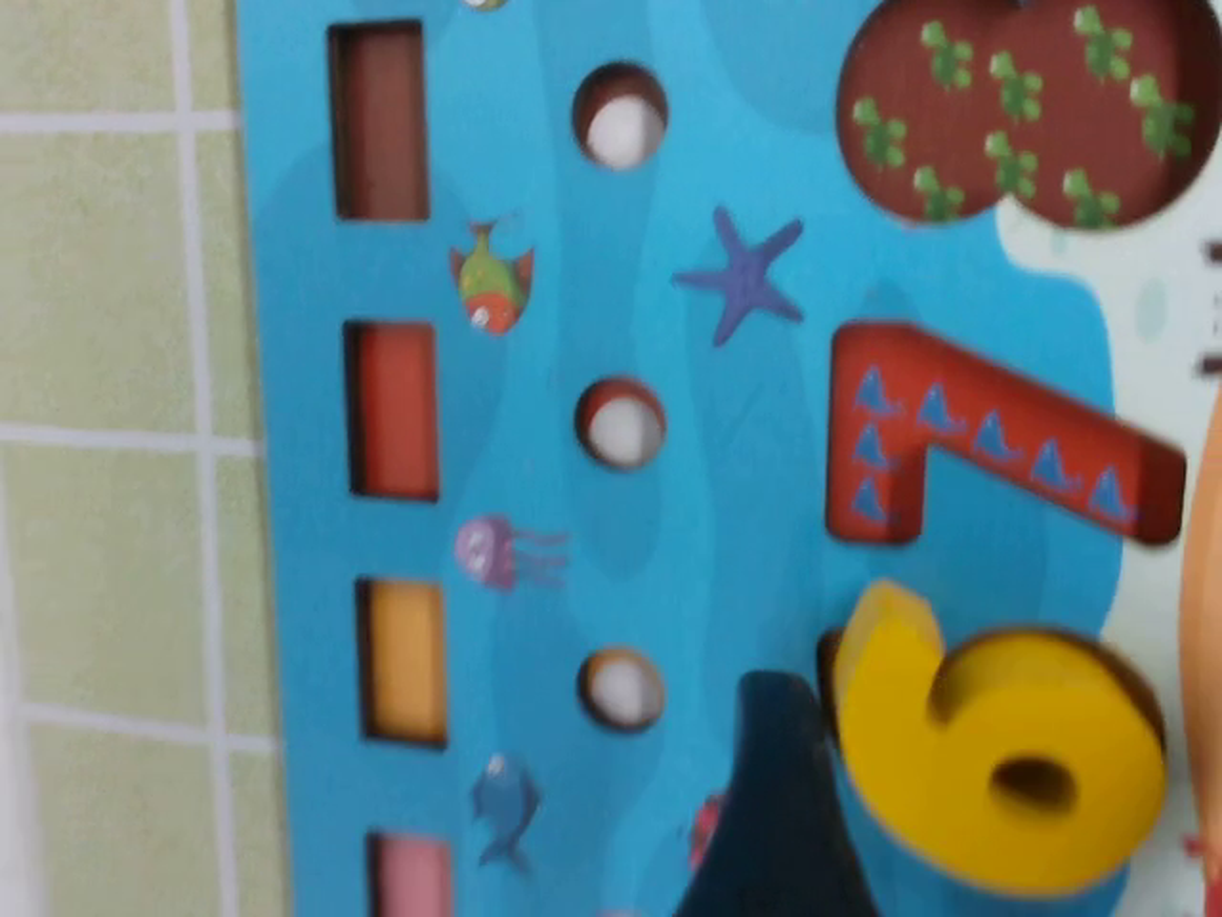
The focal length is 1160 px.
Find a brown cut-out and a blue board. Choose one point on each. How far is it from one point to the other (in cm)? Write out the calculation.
Brown cut-out: at (379, 123), depth ≈ 15.3 cm
Blue board: at (707, 564), depth ≈ 14.7 cm
Offset across the image ≈ 7.2 cm
Depth offset = 15.3 - 14.7 = 0.6 cm
Distance = √(offset across the image² + depth offset²) = √(7.2² + 0.6²) = 7.2 cm
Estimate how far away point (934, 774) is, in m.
0.13
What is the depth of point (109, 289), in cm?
17.6
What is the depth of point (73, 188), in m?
0.17
